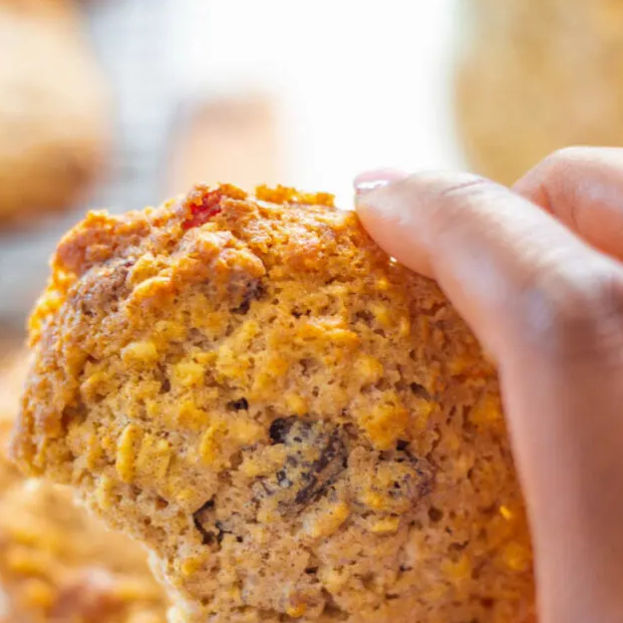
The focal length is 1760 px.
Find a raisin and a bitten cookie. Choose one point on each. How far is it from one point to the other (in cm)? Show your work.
Raisin: at (308, 458), depth: about 23.1 cm
Bitten cookie: at (285, 463), depth: about 23.1 cm
Offset in the image plane: about 0.3 cm
Depth offset = 23.1 - 23.1 = 0.0 cm
Total distance = sqrt(offset in the image plane^2 + depth offset^2) = sqrt(0.3^2 + 0.0^2) = 0.3 cm
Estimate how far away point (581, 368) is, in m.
0.20
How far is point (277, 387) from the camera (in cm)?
23.0
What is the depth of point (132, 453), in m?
0.23
